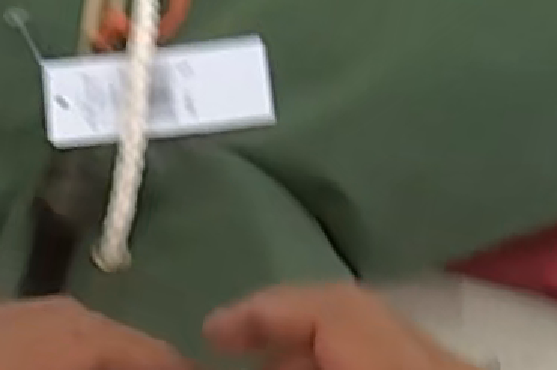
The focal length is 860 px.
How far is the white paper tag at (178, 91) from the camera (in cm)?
32.4
